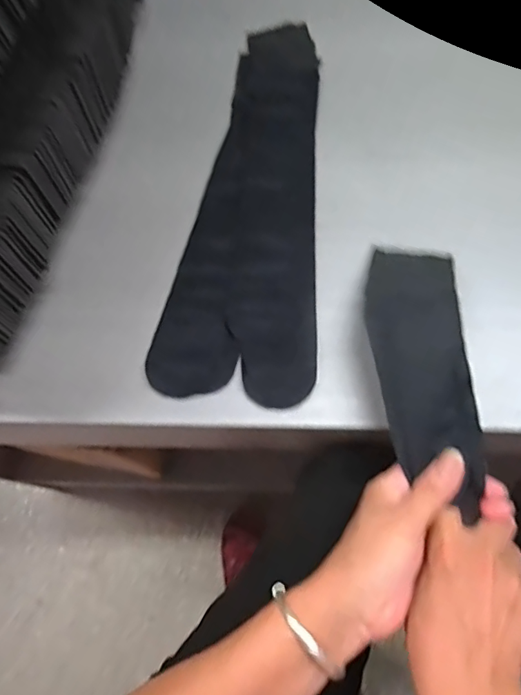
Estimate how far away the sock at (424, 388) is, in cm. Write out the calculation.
Edges: (415, 252), (462, 521)
True size ≈ 21.7 cm
Size in the image = √((462 − 415)² + (521 − 252)²) = 273 px
Focal length ≈ 490 px
Depth = focal length × true size ÷ size in the image = 490 × 21.7 ÷ 273 = 38.9 cm
